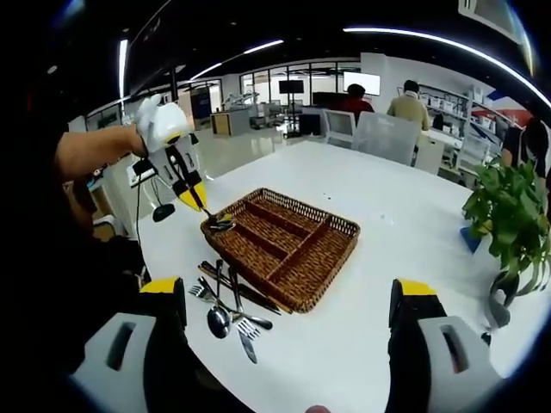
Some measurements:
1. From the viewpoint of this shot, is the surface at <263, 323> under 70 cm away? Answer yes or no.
yes
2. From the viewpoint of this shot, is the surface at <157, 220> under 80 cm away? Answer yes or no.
yes
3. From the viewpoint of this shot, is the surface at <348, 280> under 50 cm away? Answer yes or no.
yes
